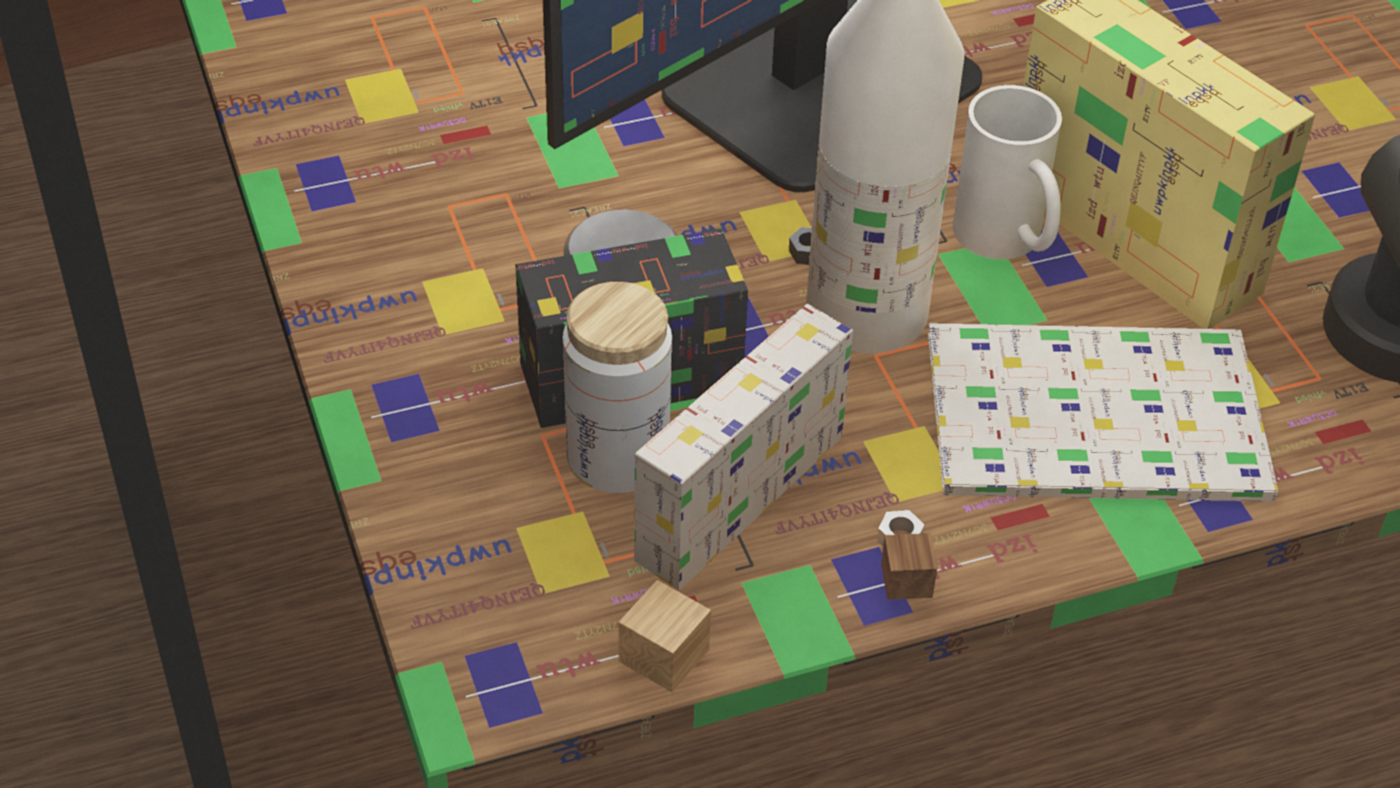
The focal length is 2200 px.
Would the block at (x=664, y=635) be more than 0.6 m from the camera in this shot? yes
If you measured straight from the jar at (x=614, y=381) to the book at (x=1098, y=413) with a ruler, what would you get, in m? 0.35 m
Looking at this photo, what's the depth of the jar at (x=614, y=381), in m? 1.37 m
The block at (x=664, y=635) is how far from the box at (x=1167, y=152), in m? 0.50 m
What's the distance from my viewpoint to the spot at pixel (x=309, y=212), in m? 1.64 m
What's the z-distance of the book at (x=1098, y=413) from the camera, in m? 1.50 m
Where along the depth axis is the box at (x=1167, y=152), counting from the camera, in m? 1.52 m
